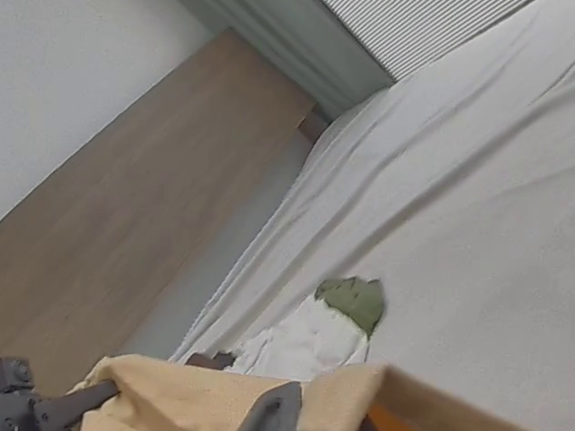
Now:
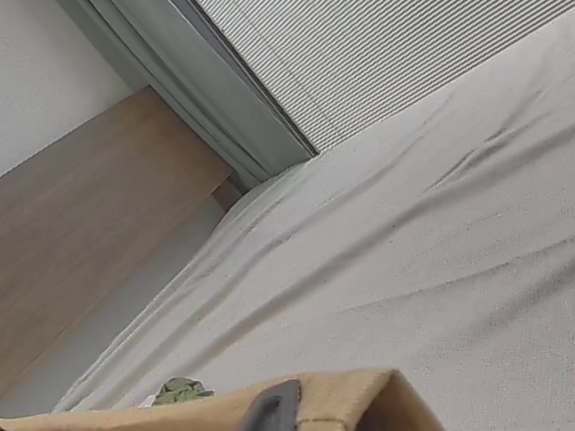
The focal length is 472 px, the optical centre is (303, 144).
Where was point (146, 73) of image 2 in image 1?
[228, 15]
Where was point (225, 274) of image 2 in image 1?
[342, 190]
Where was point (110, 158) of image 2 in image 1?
[205, 98]
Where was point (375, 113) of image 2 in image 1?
[453, 37]
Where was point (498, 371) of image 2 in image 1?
out of view
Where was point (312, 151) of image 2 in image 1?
[391, 76]
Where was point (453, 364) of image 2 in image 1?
out of view
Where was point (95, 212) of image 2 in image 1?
[199, 149]
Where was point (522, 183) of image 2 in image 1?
out of view
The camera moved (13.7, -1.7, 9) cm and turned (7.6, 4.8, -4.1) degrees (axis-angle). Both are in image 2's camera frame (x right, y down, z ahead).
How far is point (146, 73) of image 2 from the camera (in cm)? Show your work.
Match in image 1: (228, 15)
Lens distortion: too large to triangulate
Estimated depth ≈ 140.5 cm
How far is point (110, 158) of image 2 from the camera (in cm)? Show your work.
Match in image 1: (205, 98)
Lens distortion: too large to triangulate
Estimated depth ≈ 125.4 cm
